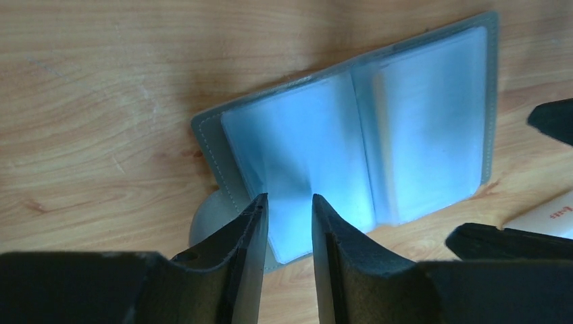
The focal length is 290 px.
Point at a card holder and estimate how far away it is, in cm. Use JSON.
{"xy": [369, 134], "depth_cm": 14.6}
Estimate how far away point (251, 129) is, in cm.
13.0
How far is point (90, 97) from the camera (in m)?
0.119
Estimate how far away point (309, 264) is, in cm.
18.7
